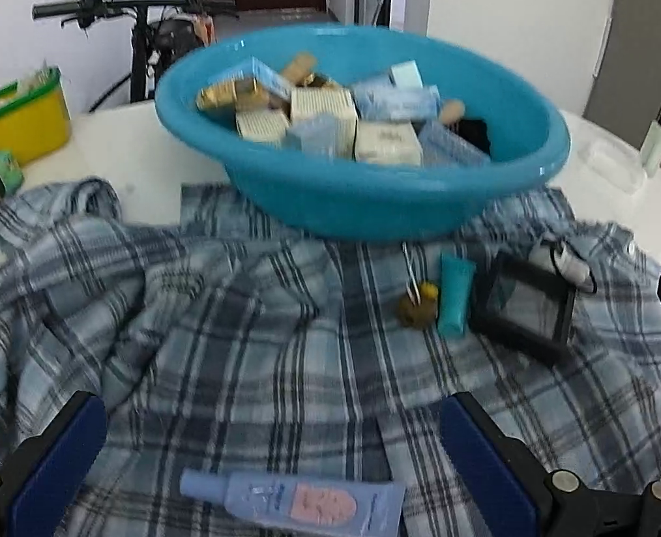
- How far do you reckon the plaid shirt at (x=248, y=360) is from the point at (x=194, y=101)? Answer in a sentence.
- The 3D distance between the plaid shirt at (x=248, y=360) and the point at (x=194, y=101) comes to 223 millimetres.
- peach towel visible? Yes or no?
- no
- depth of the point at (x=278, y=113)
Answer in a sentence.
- Relative to the camera, the point at (x=278, y=113) sits at a depth of 335 millimetres.
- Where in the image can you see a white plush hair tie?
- I don't see any white plush hair tie in this image.
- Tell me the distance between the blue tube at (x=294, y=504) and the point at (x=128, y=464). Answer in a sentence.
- A straight line from the blue tube at (x=294, y=504) to the point at (x=128, y=464) would be 89 millimetres long.
